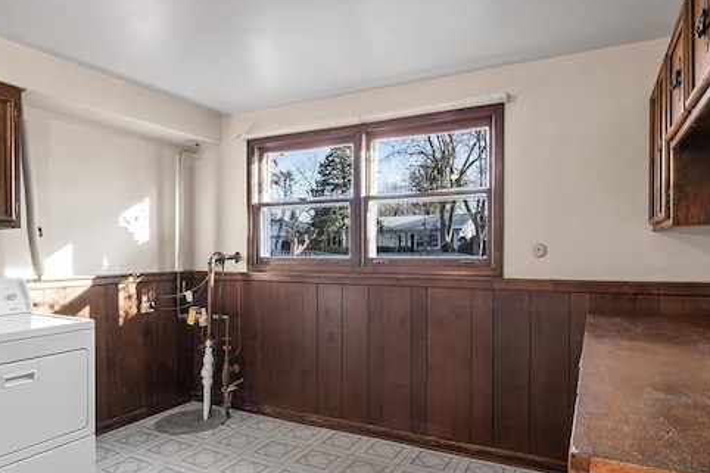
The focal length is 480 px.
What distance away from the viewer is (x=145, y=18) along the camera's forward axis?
235cm

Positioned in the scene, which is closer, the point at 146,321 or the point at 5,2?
the point at 5,2

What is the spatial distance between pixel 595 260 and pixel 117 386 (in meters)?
3.33

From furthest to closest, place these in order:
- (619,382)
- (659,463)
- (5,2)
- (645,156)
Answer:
(645,156)
(5,2)
(619,382)
(659,463)

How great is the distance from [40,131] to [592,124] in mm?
3407

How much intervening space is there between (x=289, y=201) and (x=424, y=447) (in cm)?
206

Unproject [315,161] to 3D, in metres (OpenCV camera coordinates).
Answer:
(-0.31, -0.58, 3.74)

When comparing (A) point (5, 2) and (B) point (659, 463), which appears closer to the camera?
(B) point (659, 463)

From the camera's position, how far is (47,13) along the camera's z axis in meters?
2.29

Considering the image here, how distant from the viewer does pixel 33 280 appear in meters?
2.98

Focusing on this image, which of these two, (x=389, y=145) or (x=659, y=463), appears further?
(x=389, y=145)

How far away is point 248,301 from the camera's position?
12.5 feet

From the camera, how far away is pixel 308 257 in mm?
3718

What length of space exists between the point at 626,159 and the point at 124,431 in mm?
3706

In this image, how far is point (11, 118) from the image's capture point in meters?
2.60

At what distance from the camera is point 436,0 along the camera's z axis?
2.24 meters

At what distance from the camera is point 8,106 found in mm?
2590

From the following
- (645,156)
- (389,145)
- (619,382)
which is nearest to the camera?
(619,382)

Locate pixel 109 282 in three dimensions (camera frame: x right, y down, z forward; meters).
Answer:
(-1.79, 0.34, 3.42)

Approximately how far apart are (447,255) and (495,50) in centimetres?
127

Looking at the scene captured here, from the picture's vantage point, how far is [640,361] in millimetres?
1524

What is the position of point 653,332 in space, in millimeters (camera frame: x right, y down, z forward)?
(1280, 416, 2090)

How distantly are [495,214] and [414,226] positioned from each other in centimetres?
57
